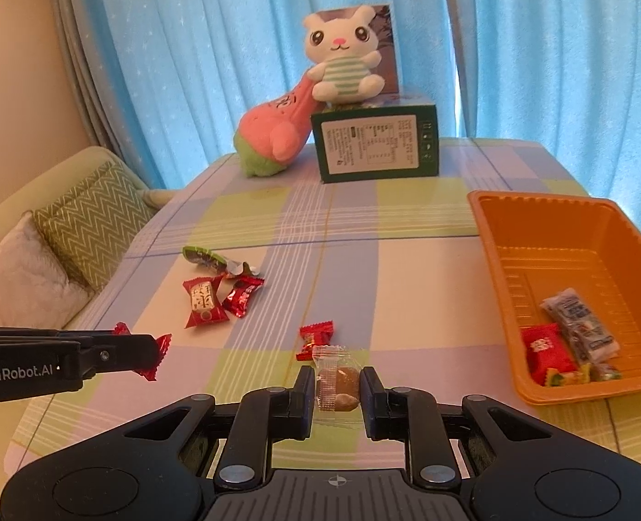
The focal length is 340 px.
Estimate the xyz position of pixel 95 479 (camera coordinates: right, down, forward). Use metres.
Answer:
(-0.044, 0.040, 0.045)

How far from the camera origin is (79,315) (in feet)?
3.215

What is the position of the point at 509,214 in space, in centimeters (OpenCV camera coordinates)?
(22.4, -6.0, 36.6)

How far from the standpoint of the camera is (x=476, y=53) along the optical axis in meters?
0.621

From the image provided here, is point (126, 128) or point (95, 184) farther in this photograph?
point (126, 128)

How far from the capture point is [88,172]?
3.620ft

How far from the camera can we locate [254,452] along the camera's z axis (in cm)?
6.2

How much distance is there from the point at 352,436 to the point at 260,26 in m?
0.979

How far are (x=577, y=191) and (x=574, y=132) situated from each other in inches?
12.42

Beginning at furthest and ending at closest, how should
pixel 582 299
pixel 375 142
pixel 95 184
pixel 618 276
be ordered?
1. pixel 95 184
2. pixel 375 142
3. pixel 618 276
4. pixel 582 299

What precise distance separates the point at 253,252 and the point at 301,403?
0.385 meters

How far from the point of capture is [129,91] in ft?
3.743

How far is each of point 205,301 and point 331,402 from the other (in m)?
0.270

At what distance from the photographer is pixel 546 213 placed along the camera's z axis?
353 millimetres

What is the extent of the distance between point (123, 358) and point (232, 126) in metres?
1.067

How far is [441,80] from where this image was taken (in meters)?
0.677

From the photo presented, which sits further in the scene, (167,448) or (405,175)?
(405,175)

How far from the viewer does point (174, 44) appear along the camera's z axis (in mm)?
941

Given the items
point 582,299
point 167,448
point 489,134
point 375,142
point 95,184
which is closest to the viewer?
point 167,448

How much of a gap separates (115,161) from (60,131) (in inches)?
16.70

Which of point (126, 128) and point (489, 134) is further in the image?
point (126, 128)

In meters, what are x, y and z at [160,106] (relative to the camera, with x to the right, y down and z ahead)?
(-0.628, -0.617, 1.156)

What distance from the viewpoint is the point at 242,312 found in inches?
14.62
